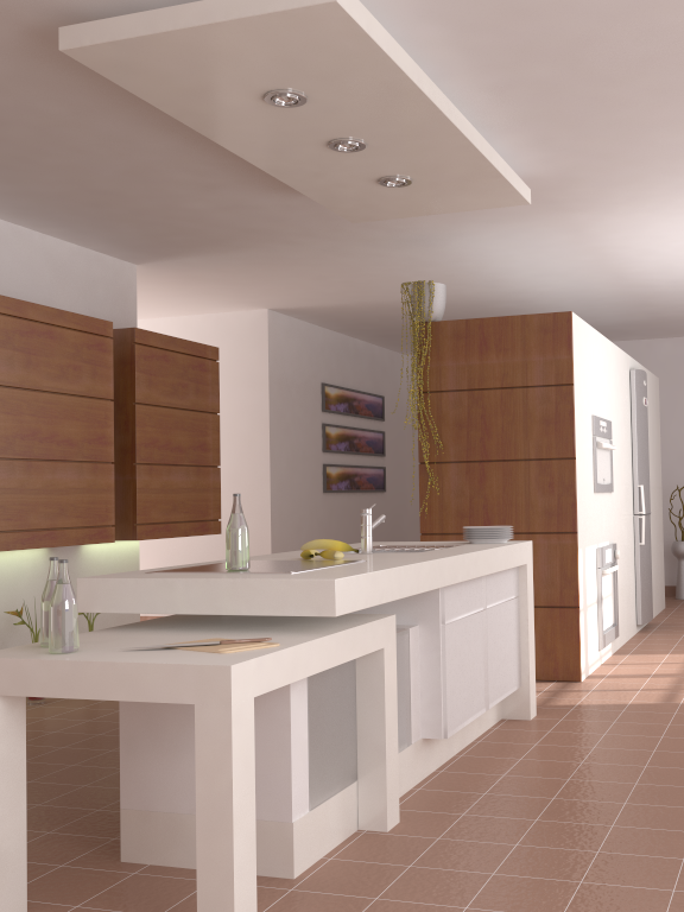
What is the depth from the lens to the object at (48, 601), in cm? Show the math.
Edge pixels: (52, 556), (41, 646)
Real size across the line of sight ≈ 23.5 cm
Size in the image = √((52 - 41)² + (646 - 556)²) = 91 px
Focal length ≈ 1050 px
Depth = focal length · real size / size in the image = 1050 · 23.5 / 91 = 271.2 cm
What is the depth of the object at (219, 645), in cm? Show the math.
Edge pixels: (161, 646), (278, 644)
Real size across the line of sight ≈ 29.6 cm
Size in the image = √((278 - 161)² + (646 - 644)²) = 117 px
Depth = focal length · real size / size in the image = 1050 · 29.6 / 117 = 265.6 cm
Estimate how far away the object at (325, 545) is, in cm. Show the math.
Edge pixels: (301, 557), (356, 550)
Real size across the line of sight ≈ 19.5 cm
Size in the image = √((356 - 301)² + (557 - 550)²) = 55 px
Depth = focal length · real size / size in the image = 1050 · 19.5 / 55 = 372.3 cm
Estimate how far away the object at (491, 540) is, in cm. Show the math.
Edge pixels: (466, 542), (512, 539)
Real size across the line of sight ≈ 20.8 cm
Size in the image = √((512 - 466)² + (542 - 539)²) = 46 px
Depth = focal length · real size / size in the image = 1050 · 20.8 / 46 = 474.8 cm
